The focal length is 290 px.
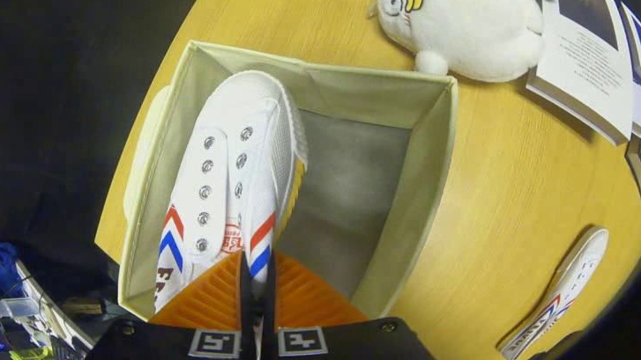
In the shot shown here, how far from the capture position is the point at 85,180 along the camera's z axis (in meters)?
0.69

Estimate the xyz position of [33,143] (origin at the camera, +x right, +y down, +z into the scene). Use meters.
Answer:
(-0.731, -0.077, 0.469)

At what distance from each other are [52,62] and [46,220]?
22.59 inches

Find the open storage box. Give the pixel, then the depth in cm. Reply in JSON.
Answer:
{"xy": [355, 181], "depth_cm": 33.2}

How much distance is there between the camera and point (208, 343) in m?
0.07

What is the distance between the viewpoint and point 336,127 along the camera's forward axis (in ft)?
1.10

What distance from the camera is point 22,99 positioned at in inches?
14.98

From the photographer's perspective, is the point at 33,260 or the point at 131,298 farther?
the point at 33,260

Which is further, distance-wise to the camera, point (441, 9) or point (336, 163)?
point (336, 163)

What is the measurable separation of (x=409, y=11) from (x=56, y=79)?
0.78 meters

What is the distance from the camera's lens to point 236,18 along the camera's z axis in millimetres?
375

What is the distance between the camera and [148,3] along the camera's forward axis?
1.836 feet

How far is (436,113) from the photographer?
0.19 m

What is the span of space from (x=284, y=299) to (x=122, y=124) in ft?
2.92

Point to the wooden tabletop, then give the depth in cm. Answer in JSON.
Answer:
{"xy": [496, 182], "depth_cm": 30.5}

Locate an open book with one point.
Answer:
(593,49)

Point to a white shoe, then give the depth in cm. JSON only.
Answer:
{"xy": [232, 182], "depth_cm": 14.5}

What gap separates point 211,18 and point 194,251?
0.44 m

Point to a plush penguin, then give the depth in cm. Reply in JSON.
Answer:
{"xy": [470, 14], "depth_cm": 20.7}

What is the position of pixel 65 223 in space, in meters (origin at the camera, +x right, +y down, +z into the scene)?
(-0.818, 0.210, 0.678)

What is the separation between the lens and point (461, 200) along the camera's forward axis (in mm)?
314

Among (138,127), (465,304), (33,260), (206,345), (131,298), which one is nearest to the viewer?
(206,345)
